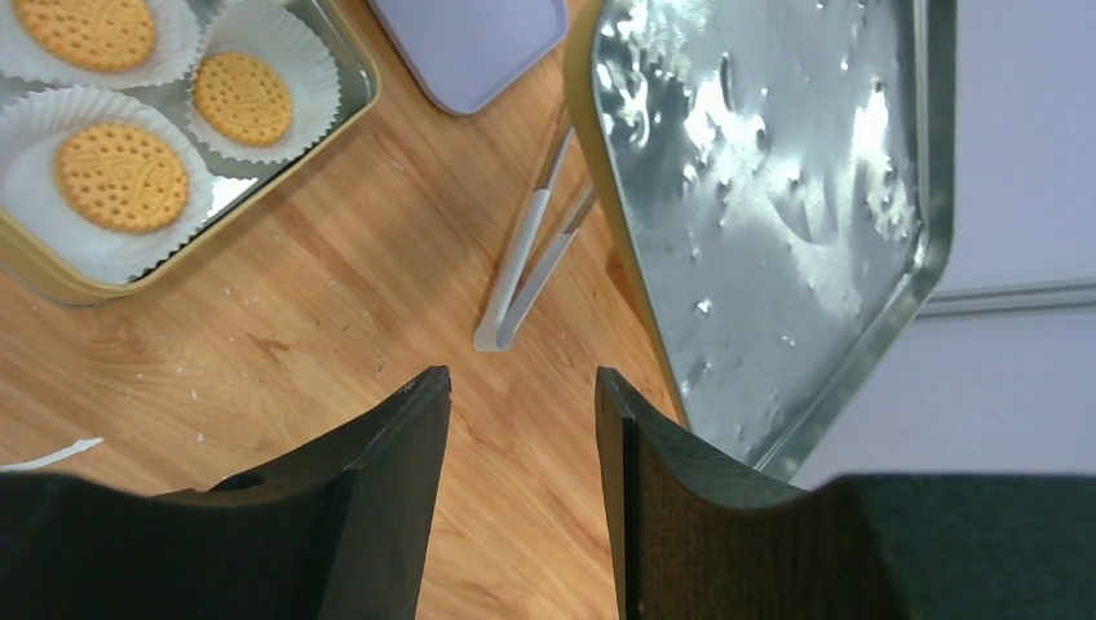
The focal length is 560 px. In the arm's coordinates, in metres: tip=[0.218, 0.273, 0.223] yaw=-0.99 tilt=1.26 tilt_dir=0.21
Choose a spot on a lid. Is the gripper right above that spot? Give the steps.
Lid: at (763, 193)
Where the gripper would land: (228, 402)
Gap right in the picture ≈ 0.062 m
Gap up in the picture ≈ 0.061 m
Picture right, in the arm's axes = (cos(yaw), sin(yaw)) = (cos(-0.99), sin(-0.99)) = (0.549, -0.836)
Picture up, in the arm's axes = (-sin(yaw), cos(yaw)) = (0.836, 0.549)
Move = gap right × picture right + gap up × picture up = 0.062 × (0.549, -0.836) + 0.061 × (0.836, 0.549) = (0.085, -0.018) m
Target = tip + move = (0.218, 0.273) + (0.085, -0.018) = (0.303, 0.255) m
Distance to move = √(0.085² + (-0.018)²) = 0.087 m
Lined up (within 0.02 m)? 0.087 ≥ 0.02, so no
